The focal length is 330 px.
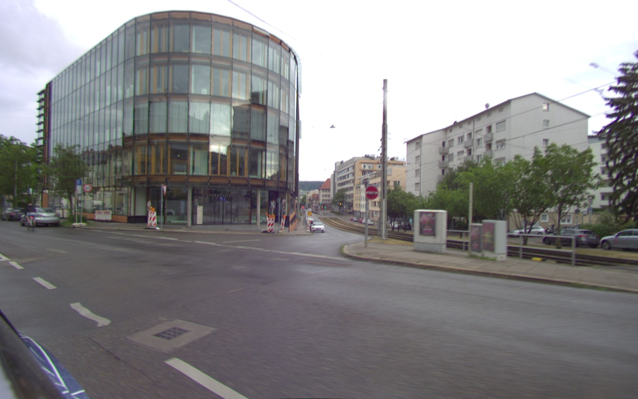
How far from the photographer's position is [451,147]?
214ft

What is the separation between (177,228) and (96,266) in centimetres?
1897

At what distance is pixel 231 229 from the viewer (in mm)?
27794

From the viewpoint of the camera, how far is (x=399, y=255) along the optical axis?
10.4 metres

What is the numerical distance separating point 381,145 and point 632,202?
78.7 feet

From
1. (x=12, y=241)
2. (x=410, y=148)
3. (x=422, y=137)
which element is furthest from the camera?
(x=410, y=148)

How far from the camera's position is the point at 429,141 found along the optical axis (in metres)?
66.9

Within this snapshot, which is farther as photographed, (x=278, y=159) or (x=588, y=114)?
(x=588, y=114)

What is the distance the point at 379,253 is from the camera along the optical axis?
10.8 metres

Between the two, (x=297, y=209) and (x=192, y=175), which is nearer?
(x=192, y=175)

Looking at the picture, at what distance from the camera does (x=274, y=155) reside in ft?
100

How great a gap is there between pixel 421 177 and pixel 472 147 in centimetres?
1147

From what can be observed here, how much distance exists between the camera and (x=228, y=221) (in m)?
34.7

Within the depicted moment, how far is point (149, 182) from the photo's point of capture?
26.5m

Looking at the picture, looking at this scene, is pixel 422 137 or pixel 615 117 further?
pixel 422 137

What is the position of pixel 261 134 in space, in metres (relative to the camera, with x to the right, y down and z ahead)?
(-4.60, -5.44, 29.04)

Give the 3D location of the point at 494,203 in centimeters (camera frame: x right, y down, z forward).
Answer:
(1430, 44, 2626)

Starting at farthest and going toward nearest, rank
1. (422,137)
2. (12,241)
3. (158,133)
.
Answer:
1. (422,137)
2. (158,133)
3. (12,241)

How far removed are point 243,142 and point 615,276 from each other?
2508cm

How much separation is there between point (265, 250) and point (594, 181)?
20992 millimetres

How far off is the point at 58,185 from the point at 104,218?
509 cm

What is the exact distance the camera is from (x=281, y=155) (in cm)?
3193

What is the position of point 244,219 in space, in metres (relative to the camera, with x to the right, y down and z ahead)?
(-7.30, 2.12, 34.78)
